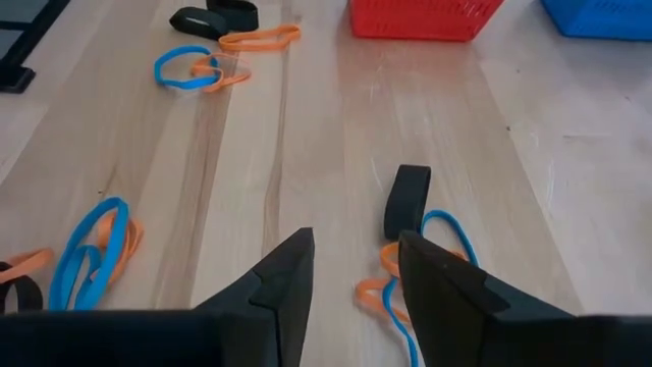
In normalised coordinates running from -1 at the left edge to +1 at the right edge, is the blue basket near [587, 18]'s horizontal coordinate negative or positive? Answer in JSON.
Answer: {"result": "positive"}
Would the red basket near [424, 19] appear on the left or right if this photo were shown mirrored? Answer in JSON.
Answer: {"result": "left"}
